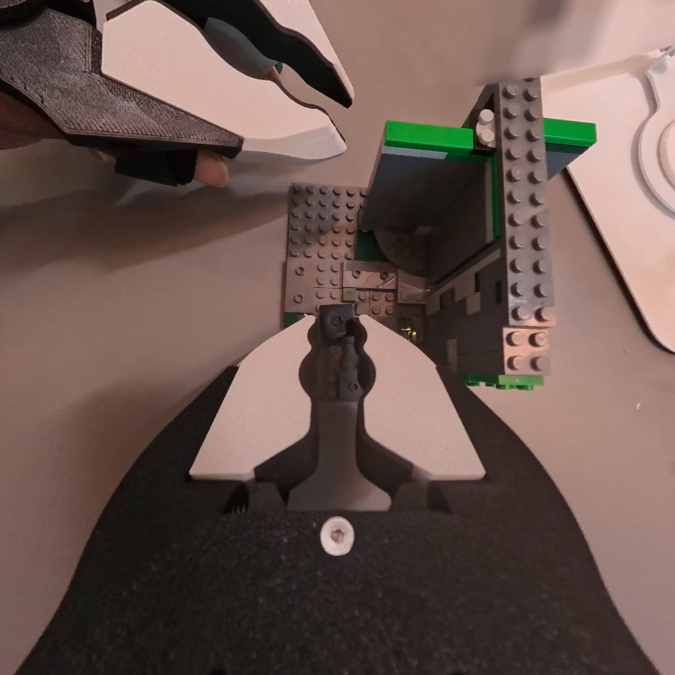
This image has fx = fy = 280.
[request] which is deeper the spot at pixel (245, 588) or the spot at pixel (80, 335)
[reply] the spot at pixel (80, 335)
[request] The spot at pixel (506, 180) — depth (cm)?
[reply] ~9.7 cm
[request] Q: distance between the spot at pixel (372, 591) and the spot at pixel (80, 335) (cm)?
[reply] ~18.9 cm
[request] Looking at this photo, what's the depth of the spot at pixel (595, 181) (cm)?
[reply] ~18.4 cm
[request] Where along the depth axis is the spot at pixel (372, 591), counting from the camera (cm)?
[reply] ~4.3 cm
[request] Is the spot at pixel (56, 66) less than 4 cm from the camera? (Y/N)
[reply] N
